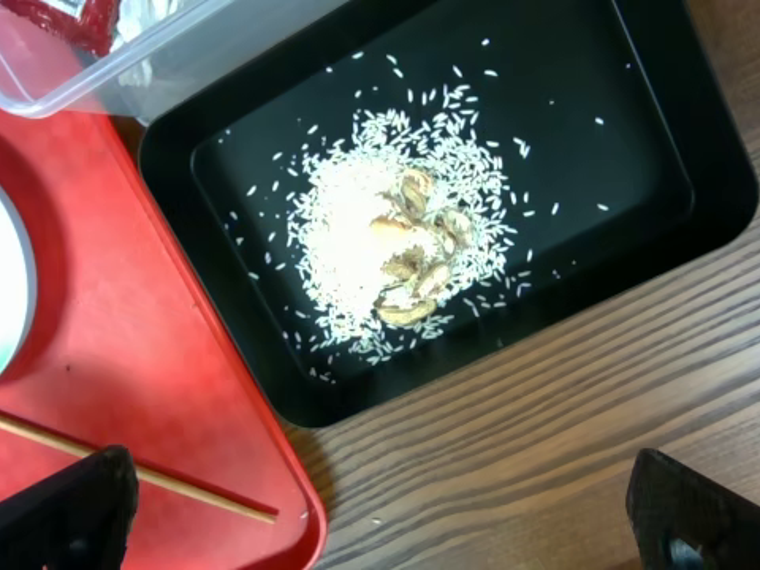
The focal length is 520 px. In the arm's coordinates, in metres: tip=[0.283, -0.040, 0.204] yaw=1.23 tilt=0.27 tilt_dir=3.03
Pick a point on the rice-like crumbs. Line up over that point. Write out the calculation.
Rice-like crumbs: at (387, 238)
Going straight down, the gripper lands at: (406, 284)
Gap right in the picture ≈ -0.010 m
Gap up in the picture ≈ 0.026 m
Picture right, in the arm's axes = (cos(yaw), sin(yaw)) = (cos(1.23), sin(1.23)) = (0.334, 0.942)
Picture up, in the arm's axes = (-sin(yaw), cos(yaw)) = (-0.942, 0.334)
Move = gap right × picture right + gap up × picture up = -0.010 × (0.334, 0.942) + 0.026 × (-0.942, 0.334) = (-0.028, -0.001) m
Goal = tip + move = (0.283, -0.040) + (-0.028, -0.001) = (0.255, -0.041) m
Length of the move = √((-0.028)² + (-0.001)²) = 0.028 m
Lined up to begin with (within 0.02 m)? 0.028 ≥ 0.02, so no
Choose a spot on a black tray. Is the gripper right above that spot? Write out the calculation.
Black tray: at (640, 143)
Going straight down, the gripper lands at: (406, 284)
Gap right in the picture ≈ 0.125 m
Gap up in the picture ≈ 0.078 m
Picture right, in the arm's axes = (cos(yaw), sin(yaw)) = (cos(1.23), sin(1.23)) = (0.334, 0.942)
Picture up, in the arm's axes = (-sin(yaw), cos(yaw)) = (-0.942, 0.334)
Move = gap right × picture right + gap up × picture up = 0.125 × (0.334, 0.942) + 0.078 × (-0.942, 0.334) = (-0.032, 0.144) m
Goal = tip + move = (0.283, -0.040) + (-0.032, 0.144) = (0.251, 0.104) m
Length of the move = √((-0.032)² + 0.144²) = 0.148 m
Lined up (within 0.02 m)? 0.148 ≥ 0.02, so no
